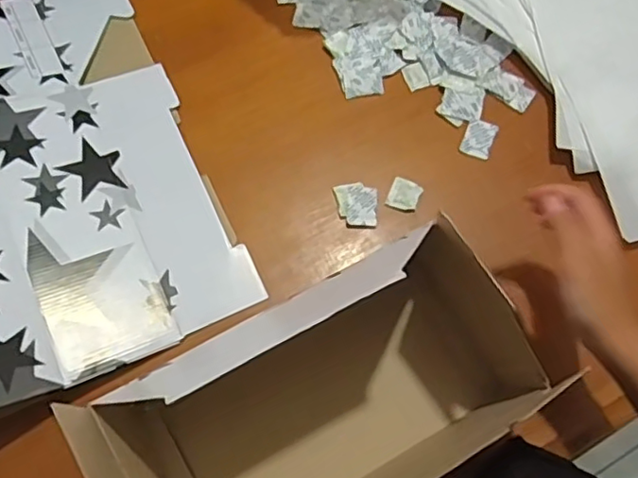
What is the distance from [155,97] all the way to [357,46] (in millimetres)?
214

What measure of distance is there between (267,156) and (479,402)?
302 mm

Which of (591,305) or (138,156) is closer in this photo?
(591,305)

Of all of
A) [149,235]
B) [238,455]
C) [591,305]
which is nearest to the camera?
[591,305]

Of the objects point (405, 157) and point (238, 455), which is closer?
point (238, 455)

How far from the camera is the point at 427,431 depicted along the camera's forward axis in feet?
1.67

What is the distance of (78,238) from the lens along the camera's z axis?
54.5 cm

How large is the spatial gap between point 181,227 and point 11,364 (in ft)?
0.59

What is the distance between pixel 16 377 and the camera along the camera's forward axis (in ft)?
1.56

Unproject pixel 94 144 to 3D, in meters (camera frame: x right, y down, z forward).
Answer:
(-0.215, -0.092, 0.583)

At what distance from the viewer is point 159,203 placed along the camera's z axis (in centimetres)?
57.3

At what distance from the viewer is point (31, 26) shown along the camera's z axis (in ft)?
2.02

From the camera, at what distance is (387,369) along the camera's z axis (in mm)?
525

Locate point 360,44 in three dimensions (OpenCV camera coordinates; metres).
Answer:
(0.044, -0.204, 0.624)

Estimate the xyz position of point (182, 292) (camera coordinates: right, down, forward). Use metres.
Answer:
(-0.123, 0.048, 0.548)

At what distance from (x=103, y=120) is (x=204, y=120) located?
97 mm

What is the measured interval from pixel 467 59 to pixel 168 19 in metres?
0.32

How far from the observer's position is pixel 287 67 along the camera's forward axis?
623 millimetres

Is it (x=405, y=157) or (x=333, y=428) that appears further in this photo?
(x=405, y=157)

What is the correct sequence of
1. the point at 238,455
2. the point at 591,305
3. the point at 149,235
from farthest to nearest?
1. the point at 149,235
2. the point at 238,455
3. the point at 591,305

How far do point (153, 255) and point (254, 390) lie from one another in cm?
15.4

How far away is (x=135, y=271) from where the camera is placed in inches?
21.46

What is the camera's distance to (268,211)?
577mm
